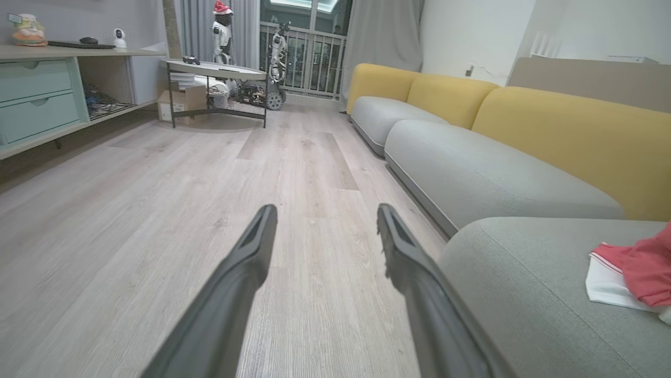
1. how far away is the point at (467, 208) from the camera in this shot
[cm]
Close to 95.1 cm.
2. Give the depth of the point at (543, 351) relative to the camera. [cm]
The depth is 38.3 cm.
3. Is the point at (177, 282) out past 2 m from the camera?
nope
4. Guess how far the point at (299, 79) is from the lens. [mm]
Looks like 3661 mm.
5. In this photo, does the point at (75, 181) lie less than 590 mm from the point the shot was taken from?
nope
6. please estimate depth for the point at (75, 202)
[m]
Around 0.952 m.
